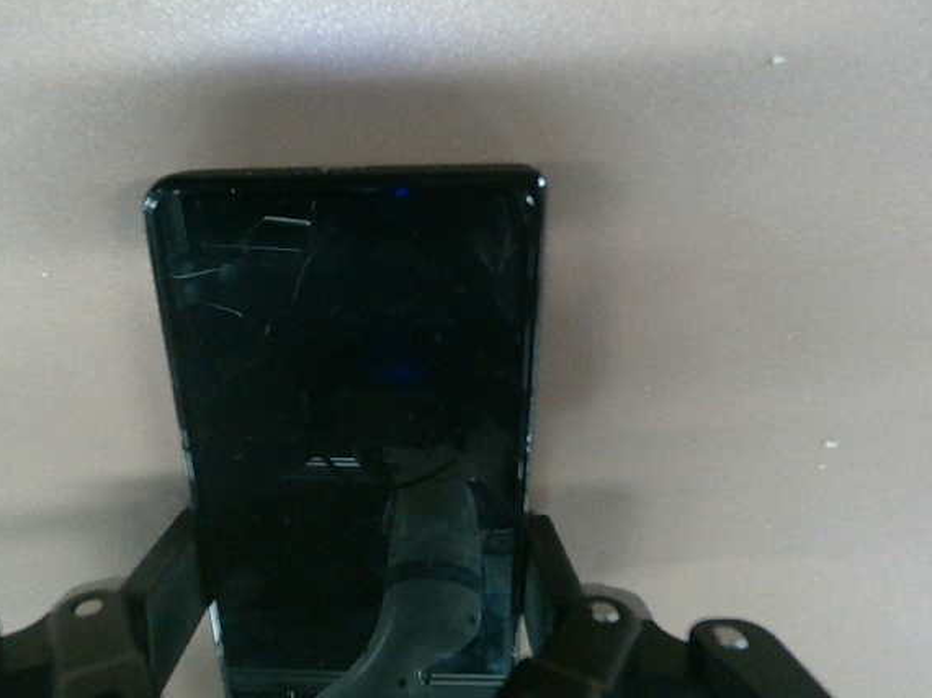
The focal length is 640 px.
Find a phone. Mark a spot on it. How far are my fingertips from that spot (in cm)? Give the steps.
Where the fingertips would meet: at (371, 538), depth ≈ 16.4 cm
Phone: at (349, 309), depth ≈ 11.3 cm
Forward = object depth - fingertip depth = 11.3 - 16.4 = -5.1 cm
Right of the fingertips ≈ -0.1 cm
Down from the fingertips ≈ -5.9 cm
Distance = sqrt(forward^2 + right^2 + down^2) = sqrt((-5.1)^2 + (-0.1)^2 + (-5.9)^2) = 7.8 cm
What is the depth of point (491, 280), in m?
0.111
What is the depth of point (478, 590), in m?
0.131
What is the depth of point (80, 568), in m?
0.150
